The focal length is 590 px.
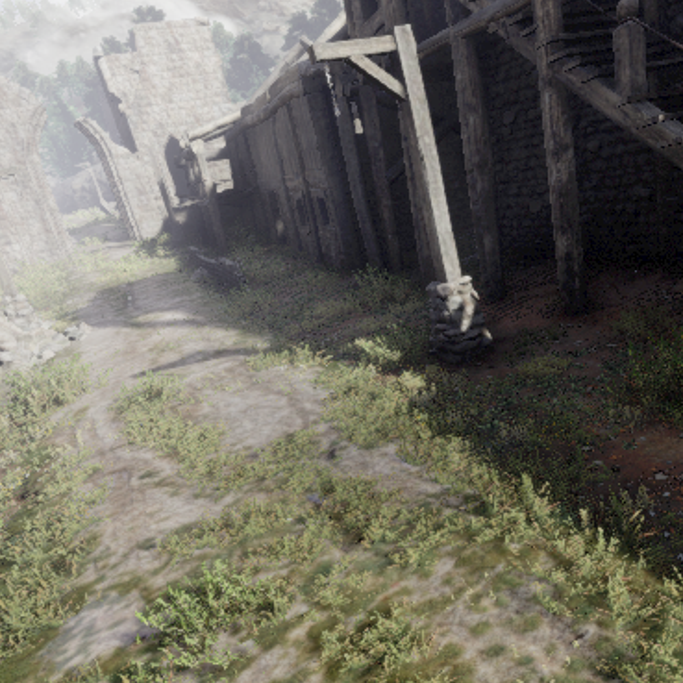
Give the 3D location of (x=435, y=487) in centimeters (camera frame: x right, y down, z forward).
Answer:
(95, 144, 568)

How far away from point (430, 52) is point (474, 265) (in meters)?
4.79

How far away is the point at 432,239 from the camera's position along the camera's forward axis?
9033 mm

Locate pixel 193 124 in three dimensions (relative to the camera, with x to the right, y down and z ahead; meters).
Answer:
(-8.28, -12.53, 36.65)

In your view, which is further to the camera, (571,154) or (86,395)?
(86,395)

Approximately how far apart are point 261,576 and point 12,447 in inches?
275

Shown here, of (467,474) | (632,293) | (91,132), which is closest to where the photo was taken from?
(467,474)

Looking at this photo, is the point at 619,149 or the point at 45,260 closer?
the point at 619,149

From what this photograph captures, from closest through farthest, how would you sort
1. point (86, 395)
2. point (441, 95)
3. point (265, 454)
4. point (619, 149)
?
point (265, 454), point (619, 149), point (86, 395), point (441, 95)

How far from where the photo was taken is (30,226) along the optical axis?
34437 mm

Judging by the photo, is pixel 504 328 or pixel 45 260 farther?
pixel 45 260

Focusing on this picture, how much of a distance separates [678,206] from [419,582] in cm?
857

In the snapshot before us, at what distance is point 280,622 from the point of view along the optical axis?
451cm

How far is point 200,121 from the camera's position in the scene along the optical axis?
121 feet

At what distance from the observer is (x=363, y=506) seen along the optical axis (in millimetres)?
5607

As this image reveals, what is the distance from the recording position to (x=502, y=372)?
8.37 metres

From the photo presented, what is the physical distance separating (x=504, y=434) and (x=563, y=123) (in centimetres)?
549

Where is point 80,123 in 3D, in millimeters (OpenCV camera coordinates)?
(-13651, -11628, 34607)

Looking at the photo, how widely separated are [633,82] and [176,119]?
108ft

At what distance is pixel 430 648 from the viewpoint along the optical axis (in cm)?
381

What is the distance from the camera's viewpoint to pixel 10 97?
1316 inches

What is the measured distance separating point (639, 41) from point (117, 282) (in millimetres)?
21723

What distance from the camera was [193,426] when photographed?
9.06 metres
